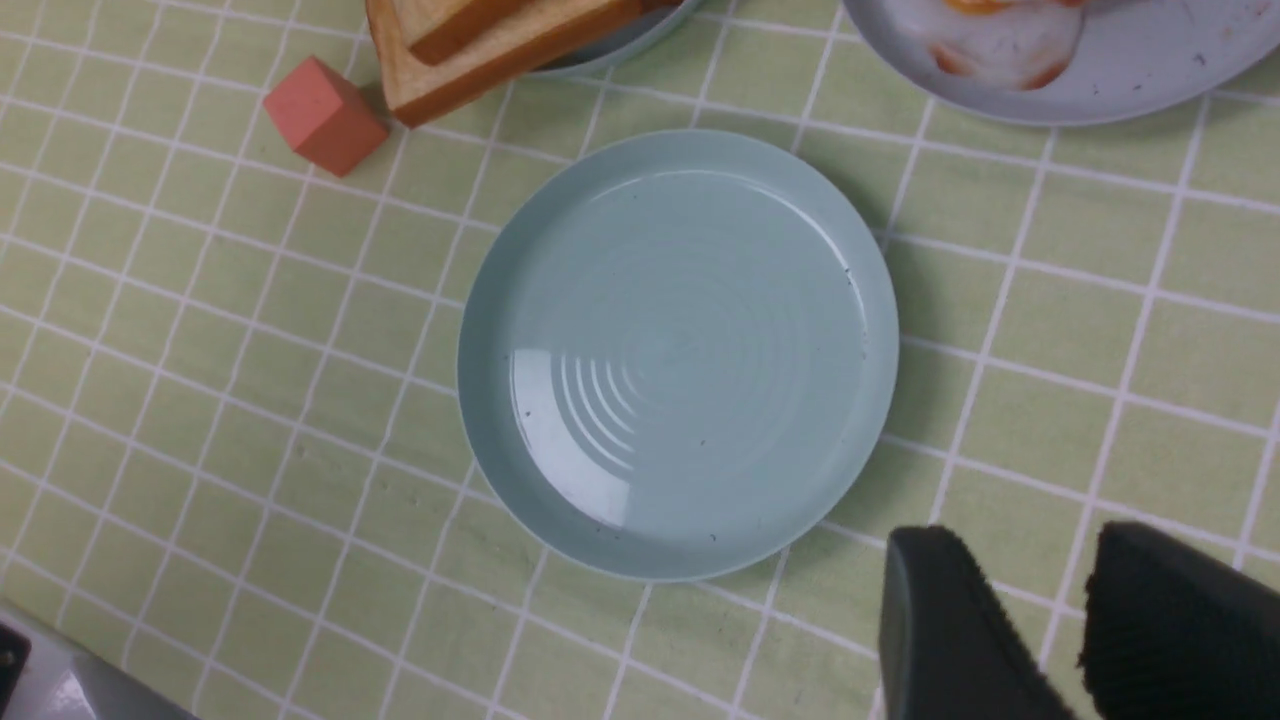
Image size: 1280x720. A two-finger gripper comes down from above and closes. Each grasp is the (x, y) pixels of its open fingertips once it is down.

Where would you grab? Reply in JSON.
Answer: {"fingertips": [[296, 163], [381, 87]]}

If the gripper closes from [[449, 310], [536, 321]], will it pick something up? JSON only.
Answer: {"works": true}

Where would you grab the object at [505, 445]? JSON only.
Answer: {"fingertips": [[625, 231], [634, 110]]}

